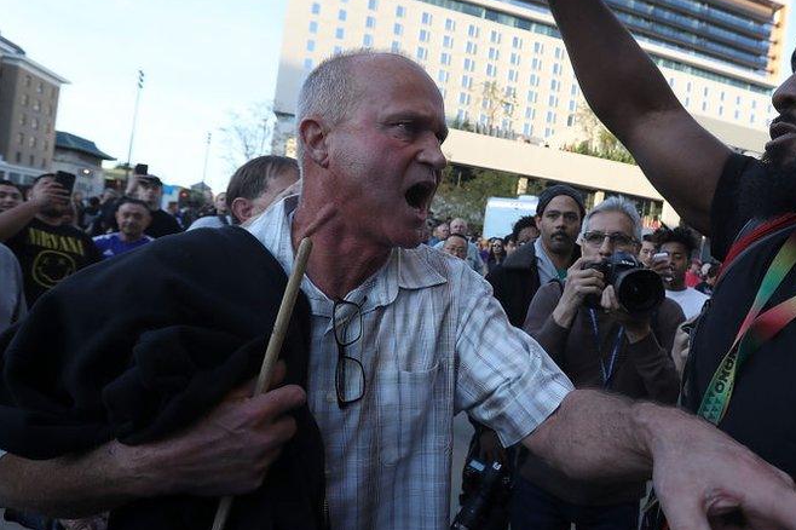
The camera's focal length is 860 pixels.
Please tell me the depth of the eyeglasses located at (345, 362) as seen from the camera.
93.5 centimeters

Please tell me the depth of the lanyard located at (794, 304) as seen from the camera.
84.8 centimeters

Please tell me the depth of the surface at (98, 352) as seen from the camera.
74.9 centimeters

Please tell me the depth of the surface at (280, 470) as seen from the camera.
80.0 centimeters

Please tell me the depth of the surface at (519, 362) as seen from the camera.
96.8 centimeters

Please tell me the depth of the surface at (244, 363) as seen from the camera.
76.1 centimeters

